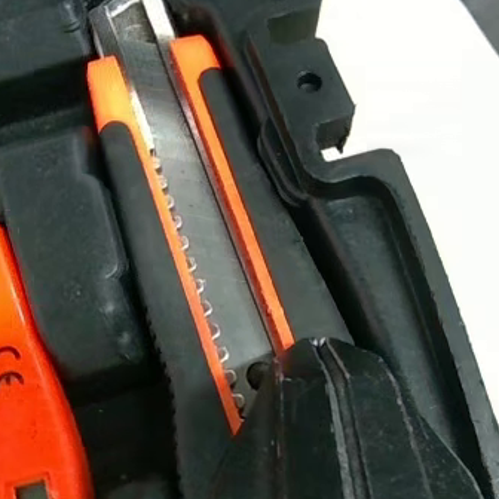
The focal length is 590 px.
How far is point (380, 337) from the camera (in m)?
0.10
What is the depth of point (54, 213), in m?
0.10
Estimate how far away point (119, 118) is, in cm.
11.5
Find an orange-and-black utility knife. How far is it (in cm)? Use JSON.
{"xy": [233, 290], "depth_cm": 10.7}
